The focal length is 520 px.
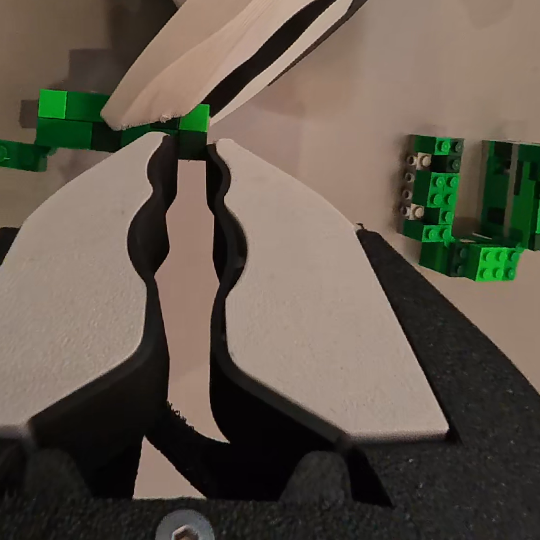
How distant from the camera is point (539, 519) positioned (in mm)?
65

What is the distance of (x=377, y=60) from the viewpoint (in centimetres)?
23.1

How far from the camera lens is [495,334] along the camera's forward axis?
1.043ft

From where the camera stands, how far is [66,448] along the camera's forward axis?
0.067 m

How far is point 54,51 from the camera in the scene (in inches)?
6.65

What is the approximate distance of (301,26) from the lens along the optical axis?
0.154 m

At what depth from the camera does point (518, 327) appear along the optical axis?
0.325 m

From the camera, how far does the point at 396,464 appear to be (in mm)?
68

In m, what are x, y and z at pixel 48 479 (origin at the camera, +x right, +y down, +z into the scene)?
(-0.025, 0.022, 0.059)

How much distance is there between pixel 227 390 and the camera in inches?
2.93
